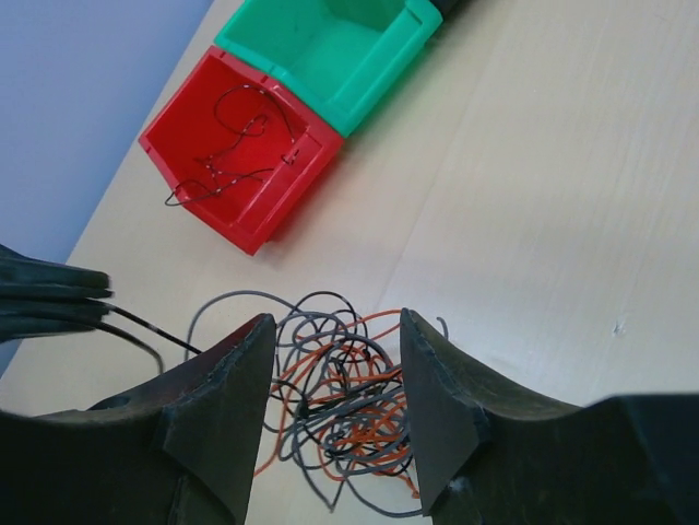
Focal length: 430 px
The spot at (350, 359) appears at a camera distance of 289 millimeters.
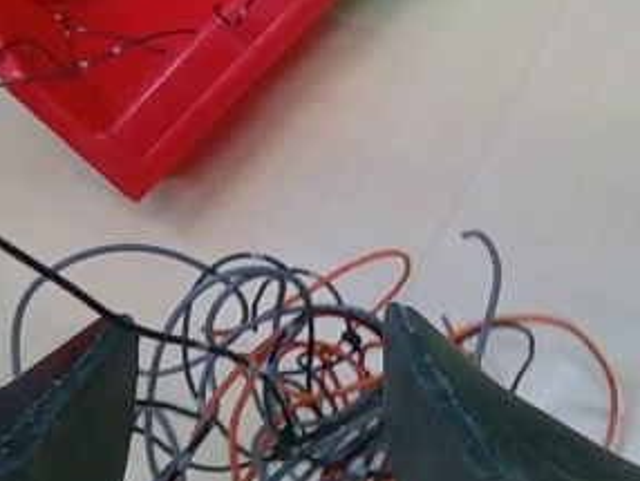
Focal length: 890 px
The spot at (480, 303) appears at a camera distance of 284 millimeters.
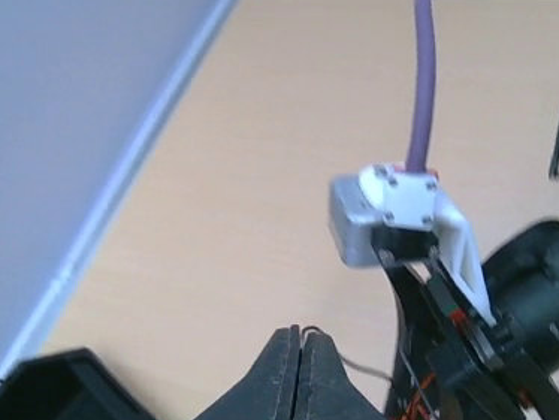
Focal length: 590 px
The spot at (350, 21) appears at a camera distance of 735 millimeters.
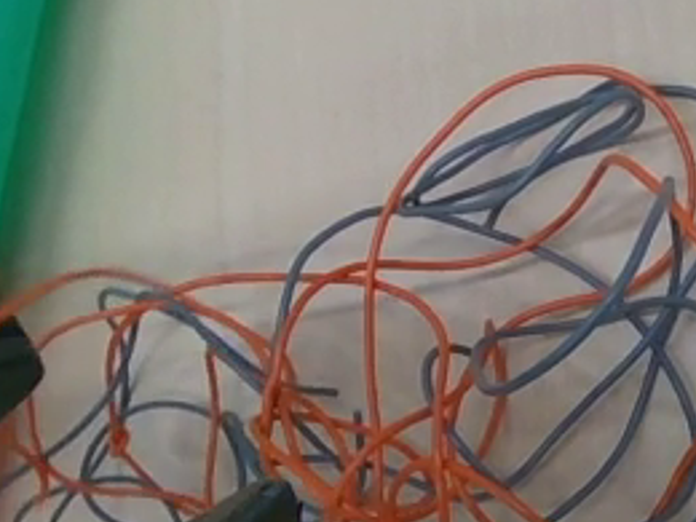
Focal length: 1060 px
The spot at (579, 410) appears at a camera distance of 209 millimeters.
